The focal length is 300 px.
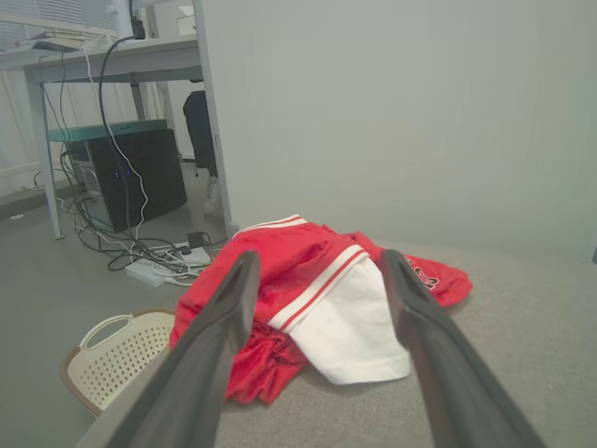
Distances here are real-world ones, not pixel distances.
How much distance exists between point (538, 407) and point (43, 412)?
101.6 cm

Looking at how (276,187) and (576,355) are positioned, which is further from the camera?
(276,187)

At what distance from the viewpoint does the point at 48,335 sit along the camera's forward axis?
998mm

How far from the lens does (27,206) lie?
220.0cm

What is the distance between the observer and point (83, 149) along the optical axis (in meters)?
1.514

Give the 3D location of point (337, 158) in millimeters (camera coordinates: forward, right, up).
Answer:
(794, 104, 169)

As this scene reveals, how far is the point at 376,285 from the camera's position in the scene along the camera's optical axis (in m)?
0.270

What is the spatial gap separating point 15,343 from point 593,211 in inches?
64.14

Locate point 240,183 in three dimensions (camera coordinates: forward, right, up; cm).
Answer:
(94.6, -17.2, 12.1)

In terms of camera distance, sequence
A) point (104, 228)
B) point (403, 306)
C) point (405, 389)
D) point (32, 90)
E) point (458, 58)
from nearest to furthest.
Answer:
point (403, 306)
point (405, 389)
point (458, 58)
point (32, 90)
point (104, 228)

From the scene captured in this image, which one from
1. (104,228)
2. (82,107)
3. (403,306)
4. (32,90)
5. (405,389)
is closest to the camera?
(403,306)

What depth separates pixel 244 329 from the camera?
0.085 m

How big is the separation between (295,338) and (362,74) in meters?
0.647

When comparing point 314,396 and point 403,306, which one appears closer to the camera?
point 403,306

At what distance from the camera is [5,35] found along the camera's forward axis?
6.847 feet

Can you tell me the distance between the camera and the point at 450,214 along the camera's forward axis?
72.4cm

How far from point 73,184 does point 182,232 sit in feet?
2.505

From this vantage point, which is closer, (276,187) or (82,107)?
(276,187)

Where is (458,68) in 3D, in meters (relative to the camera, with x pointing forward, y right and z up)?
(0.620, 0.337, 0.328)

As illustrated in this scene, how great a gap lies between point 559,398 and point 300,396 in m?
0.203

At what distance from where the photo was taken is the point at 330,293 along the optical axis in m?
0.277

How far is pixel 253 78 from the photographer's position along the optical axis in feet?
2.652

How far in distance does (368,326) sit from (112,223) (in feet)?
5.574
